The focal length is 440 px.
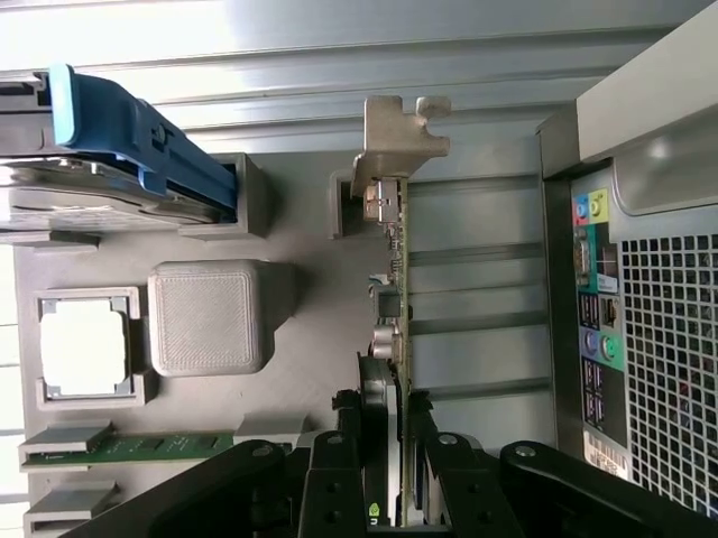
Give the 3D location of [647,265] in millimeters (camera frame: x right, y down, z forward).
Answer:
(121, -4, 182)

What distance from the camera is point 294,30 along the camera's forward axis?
0.817 ft

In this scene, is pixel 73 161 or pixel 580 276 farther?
pixel 580 276

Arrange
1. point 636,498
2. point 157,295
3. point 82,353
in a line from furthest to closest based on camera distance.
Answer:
1. point 82,353
2. point 157,295
3. point 636,498

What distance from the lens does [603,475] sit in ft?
0.304

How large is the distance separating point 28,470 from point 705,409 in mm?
304

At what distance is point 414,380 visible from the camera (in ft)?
0.841

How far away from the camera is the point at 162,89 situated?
0.250m

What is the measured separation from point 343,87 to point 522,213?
0.125 meters

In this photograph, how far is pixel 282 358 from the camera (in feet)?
0.822

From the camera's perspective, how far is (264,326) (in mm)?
112

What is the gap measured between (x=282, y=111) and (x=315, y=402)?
0.549ft

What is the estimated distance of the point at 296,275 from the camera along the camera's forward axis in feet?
0.817

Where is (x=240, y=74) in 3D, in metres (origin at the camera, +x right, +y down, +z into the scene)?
(-0.067, -0.114, 0.250)

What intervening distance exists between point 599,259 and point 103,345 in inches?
10.12

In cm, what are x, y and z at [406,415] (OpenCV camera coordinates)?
(1.6, 4.6, 14.4)

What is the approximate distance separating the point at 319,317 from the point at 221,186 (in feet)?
0.311

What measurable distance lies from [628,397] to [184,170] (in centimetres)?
21.1

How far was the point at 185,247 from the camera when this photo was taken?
24.7cm

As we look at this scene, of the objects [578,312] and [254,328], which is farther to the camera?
[578,312]

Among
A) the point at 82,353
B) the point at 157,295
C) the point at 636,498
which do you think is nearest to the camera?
the point at 636,498

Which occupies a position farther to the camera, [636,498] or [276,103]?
[276,103]

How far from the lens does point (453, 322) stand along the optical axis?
0.837 ft
